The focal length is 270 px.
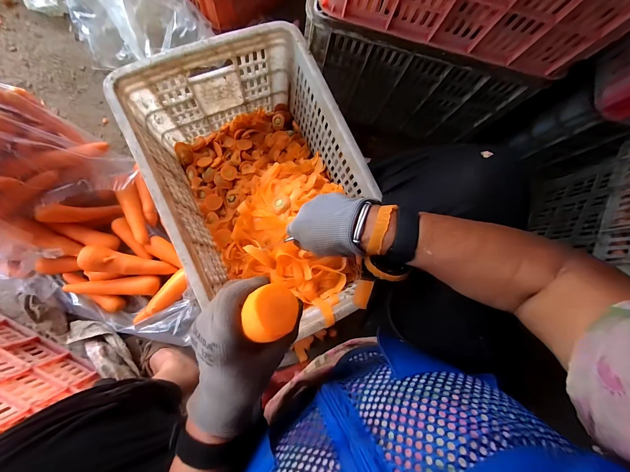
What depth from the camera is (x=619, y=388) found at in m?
0.159

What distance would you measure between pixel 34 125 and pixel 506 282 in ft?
2.729

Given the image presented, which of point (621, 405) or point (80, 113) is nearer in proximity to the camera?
point (621, 405)

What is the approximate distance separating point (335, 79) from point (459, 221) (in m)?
0.492

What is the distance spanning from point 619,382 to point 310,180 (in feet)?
1.654

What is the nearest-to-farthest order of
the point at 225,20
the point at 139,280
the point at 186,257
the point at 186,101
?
the point at 186,257 → the point at 186,101 → the point at 139,280 → the point at 225,20

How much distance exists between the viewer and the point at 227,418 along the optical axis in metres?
0.237

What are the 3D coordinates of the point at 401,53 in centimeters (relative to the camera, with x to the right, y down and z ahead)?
(16.7, -35.5, 51.8)

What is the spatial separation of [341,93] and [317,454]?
0.677 metres

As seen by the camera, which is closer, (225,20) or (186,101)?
(186,101)

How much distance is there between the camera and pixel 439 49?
1.643 ft

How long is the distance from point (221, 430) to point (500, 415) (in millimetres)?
232

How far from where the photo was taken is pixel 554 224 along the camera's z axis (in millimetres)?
706

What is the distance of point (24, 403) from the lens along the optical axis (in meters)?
0.452

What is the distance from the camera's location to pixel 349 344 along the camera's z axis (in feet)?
1.270

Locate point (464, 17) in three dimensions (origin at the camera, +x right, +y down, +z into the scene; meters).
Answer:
(0.248, -0.364, 0.443)

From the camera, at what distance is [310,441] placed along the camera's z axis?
235 millimetres

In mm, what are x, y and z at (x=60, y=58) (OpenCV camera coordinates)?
(-648, -453, 680)

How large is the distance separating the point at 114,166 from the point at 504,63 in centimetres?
82.2

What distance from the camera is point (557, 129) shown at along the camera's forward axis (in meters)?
0.631

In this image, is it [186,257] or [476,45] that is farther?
[476,45]

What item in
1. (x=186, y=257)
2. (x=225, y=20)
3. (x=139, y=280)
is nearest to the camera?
(x=186, y=257)

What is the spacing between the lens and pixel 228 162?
645 mm
